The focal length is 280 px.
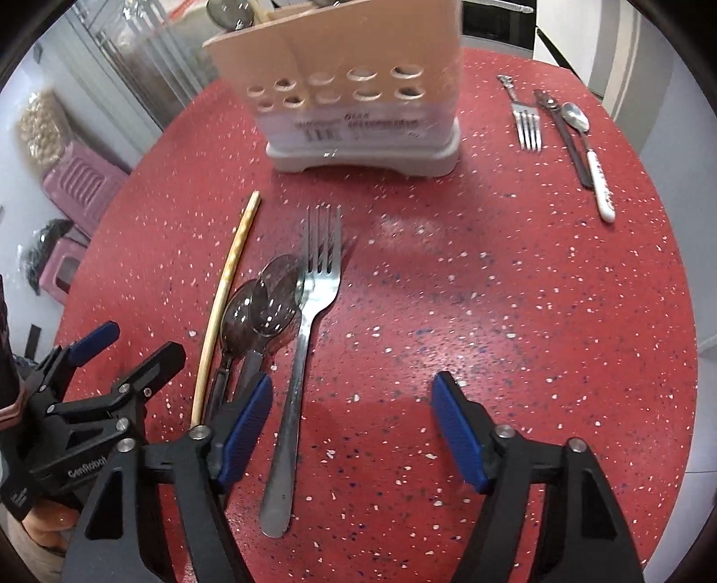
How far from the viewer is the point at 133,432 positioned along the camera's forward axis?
7.8 cm

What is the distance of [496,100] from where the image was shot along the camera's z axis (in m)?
0.204

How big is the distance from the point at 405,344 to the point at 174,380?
0.525 ft

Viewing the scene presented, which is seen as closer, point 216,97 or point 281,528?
point 281,528

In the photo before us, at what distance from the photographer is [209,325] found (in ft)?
0.543

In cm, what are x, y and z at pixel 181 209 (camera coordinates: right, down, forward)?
(-17.6, -10.0, 23.4)

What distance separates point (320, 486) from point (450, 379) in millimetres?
88

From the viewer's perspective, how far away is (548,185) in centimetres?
15.6

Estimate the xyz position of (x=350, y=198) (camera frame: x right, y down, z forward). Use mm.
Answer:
(0, -76, 184)

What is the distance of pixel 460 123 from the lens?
19.6 cm

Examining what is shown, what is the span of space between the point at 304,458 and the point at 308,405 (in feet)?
0.098

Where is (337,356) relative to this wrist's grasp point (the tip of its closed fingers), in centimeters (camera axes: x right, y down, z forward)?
(-0.8, -1.0, 1.7)

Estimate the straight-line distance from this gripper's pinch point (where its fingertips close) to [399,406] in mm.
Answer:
27

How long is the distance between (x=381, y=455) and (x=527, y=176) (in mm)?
215

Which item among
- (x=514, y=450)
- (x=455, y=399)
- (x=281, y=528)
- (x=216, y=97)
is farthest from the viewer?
(x=216, y=97)

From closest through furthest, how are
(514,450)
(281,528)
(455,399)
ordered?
(514,450) → (455,399) → (281,528)

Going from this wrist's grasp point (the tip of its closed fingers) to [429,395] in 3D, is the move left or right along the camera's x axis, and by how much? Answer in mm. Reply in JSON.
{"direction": "right", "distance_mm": 38}

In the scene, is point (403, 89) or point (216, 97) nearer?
point (403, 89)

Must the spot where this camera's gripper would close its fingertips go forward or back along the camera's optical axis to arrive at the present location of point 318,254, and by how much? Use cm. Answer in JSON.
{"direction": "forward", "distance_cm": 3.6}

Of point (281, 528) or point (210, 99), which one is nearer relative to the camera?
point (281, 528)

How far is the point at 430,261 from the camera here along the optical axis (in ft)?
0.507

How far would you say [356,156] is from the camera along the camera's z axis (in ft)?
0.577

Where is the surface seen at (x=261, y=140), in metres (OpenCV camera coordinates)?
(-0.096, -0.178, 0.245)

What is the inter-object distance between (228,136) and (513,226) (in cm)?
32.5

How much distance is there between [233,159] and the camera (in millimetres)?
244

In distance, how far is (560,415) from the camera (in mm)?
107

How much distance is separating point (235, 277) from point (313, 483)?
0.465 ft
